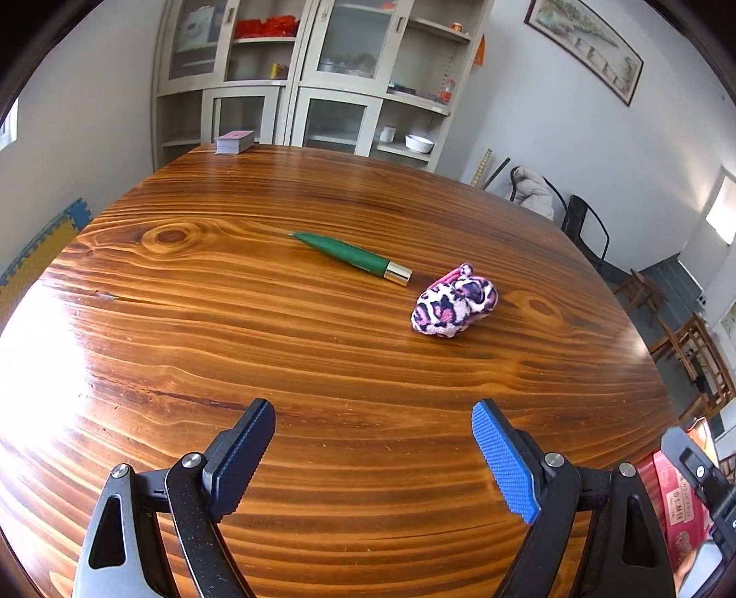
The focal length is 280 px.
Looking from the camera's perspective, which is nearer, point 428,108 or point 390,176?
point 390,176

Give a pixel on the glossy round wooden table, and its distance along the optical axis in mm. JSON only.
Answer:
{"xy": [229, 322], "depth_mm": 198}

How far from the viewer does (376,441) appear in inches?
6.51

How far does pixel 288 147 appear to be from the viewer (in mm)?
538

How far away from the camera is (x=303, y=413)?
0.167 meters

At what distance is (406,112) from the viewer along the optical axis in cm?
135.2

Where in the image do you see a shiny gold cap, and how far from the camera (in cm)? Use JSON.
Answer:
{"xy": [398, 273], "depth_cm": 26.5}

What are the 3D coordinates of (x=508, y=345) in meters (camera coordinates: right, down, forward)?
(0.132, 0.021, 0.253)

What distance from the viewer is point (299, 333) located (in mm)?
207

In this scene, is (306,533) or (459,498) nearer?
(306,533)

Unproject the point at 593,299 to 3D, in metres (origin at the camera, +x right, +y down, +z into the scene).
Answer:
(0.397, -0.044, 0.395)

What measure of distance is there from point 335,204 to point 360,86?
1.175 metres

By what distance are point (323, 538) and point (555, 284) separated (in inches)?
17.57

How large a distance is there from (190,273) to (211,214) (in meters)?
0.117

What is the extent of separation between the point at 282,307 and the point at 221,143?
19.20 inches

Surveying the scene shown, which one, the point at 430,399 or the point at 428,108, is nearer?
the point at 430,399

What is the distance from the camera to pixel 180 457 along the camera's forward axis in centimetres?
12.5

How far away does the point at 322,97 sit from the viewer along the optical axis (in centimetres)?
104.3

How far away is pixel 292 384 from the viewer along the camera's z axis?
0.584ft
